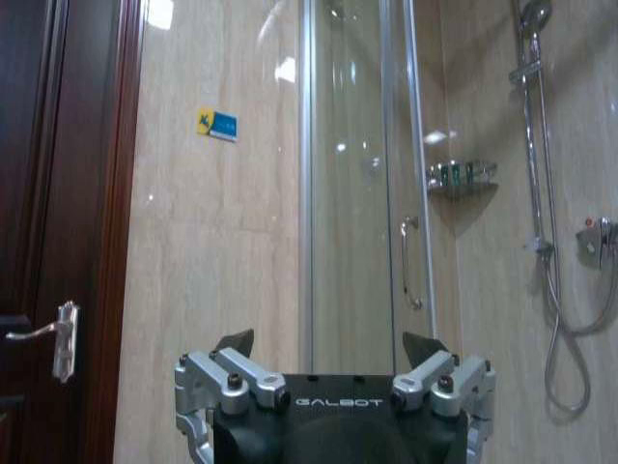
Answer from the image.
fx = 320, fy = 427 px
**What's the distance to the spot at pixel (182, 87) from the camera position? No need to be exact.**
The depth is 3 feet.

**Now find how far the spot at pixel (515, 179) is from the spot at pixel (135, 434). No need to be exact.**
Roughly 5 feet in a straight line.

**Which object has the greater depth, the spot at pixel (205, 35) or the spot at pixel (515, 179)?**
The spot at pixel (515, 179) sits farther back.

**How far does the camera sit from the spot at pixel (534, 255)? No need to be exact.**
Looks like 4 feet.

**What is the depth value of the spot at pixel (511, 240)? No need to be exact.**
Approximately 4 feet.

**What's the camera depth reading for the spot at pixel (556, 82)? No need to be exact.**
4 feet from the camera.

**Give an estimate of the distance between the spot at pixel (511, 240) and the spot at pixel (205, 35). No need to be exact.**
4 feet or so.

**The spot at pixel (556, 82) from the spot at pixel (182, 87), distance? No need to be exact.**
Just about 5 feet.

